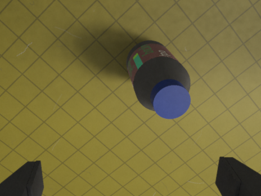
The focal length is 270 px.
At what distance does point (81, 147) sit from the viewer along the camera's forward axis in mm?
353

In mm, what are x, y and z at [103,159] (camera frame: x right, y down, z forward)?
(-36, 82, 366)

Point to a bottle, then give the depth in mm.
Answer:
(159,79), 229 mm

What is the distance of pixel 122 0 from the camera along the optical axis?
28.3 cm

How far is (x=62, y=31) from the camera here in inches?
11.34

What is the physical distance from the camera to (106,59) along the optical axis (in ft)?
1.01

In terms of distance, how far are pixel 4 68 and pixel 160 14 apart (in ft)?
0.59

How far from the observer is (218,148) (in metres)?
0.38

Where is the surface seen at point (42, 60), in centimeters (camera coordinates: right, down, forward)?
(-9.8, -4.2, 29.9)

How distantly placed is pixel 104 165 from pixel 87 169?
23 millimetres

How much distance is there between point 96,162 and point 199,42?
20.0 cm

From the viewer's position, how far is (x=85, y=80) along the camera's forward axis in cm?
31.5

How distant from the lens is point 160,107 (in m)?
0.22

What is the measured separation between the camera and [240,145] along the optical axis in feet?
1.25
